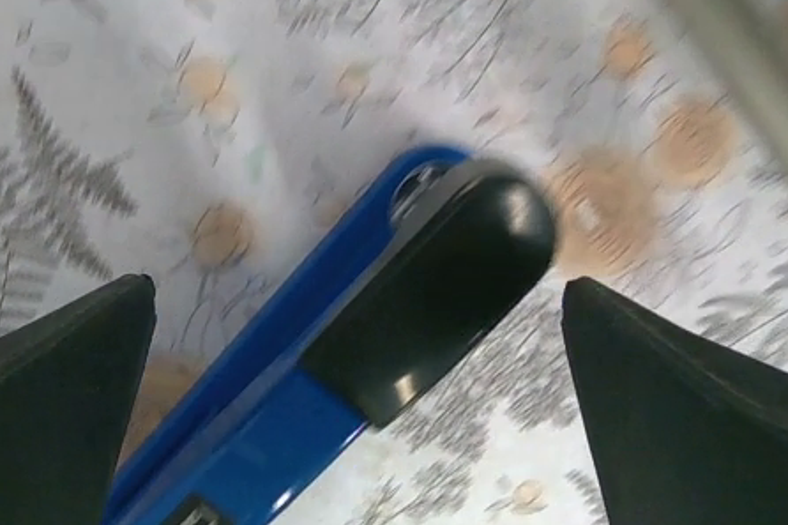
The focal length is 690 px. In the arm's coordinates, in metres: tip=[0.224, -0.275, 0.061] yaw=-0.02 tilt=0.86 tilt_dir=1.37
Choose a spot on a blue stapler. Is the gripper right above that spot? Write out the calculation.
Blue stapler: pixel (444, 244)
Where the gripper would land: (353, 291)
Error right in the image ≈ 0.018 m
Error up in the image ≈ 0.011 m
Image right, in the arm's axes = (cos(yaw), sin(yaw)) = (cos(-0.02), sin(-0.02)) = (1.000, -0.020)
Image up, in the arm's axes = (-sin(yaw), cos(yaw)) = (0.020, 1.000)
Move = error right * image right + error up * image up = 0.018 * (1.000, -0.020) + 0.011 * (0.020, 1.000) = (0.018, 0.011) m
Goal = tip + move = (0.224, -0.275) + (0.018, 0.011) = (0.242, -0.264) m
Distance to move = sqrt(0.018^2 + 0.011^2) = 0.021 m
Lined up (within 0.02 m)? 0.021 >= 0.02, so no
